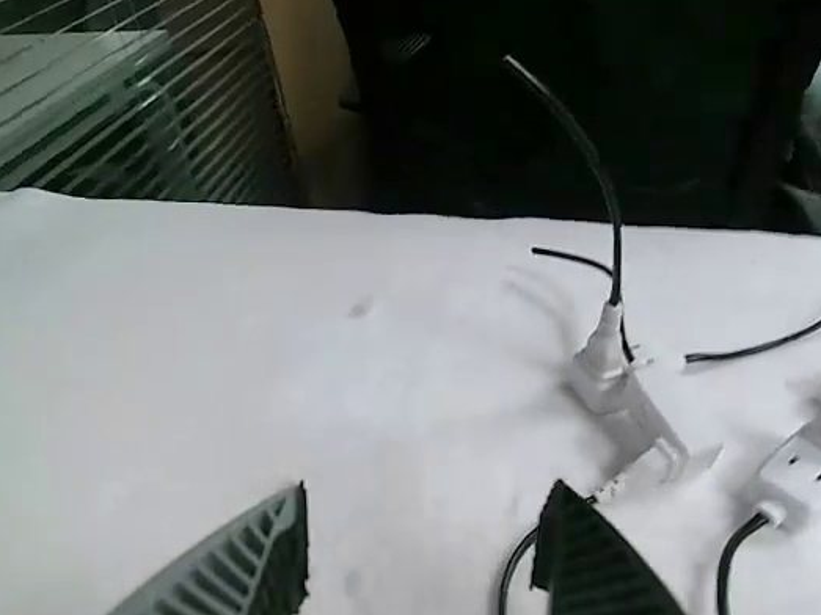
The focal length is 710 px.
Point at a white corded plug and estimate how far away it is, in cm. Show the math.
Position in the image: (667, 432)
Edges: (597, 327), (692, 475)
Span in pixels = sqrt((692 - 597)^2 + (475 - 327)^2) = 176 px
Actual span: about 7.9 cm
Distance from the camera = focal length * actual span / span in pixels = 710 * 7.9 / 176 = 31.9 cm
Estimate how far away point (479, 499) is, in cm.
32.7
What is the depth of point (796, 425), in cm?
34.3
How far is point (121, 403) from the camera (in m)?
0.399
